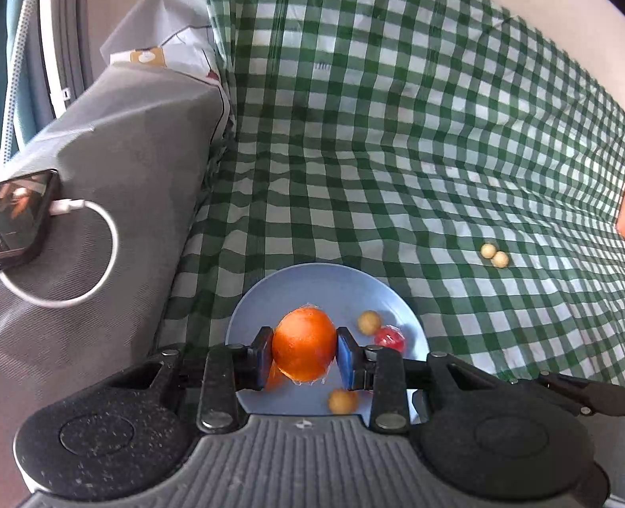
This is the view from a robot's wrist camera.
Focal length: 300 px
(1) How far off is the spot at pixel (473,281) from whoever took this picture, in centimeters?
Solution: That's 38.6 cm.
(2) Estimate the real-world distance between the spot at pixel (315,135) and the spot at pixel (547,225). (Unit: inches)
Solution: Estimated: 22.9 in.
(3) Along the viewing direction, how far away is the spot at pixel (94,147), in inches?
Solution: About 7.2 in.
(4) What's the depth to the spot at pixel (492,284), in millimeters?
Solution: Approximately 389 mm.
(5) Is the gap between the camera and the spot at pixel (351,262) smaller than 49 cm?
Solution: yep
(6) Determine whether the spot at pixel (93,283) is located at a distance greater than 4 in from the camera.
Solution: yep
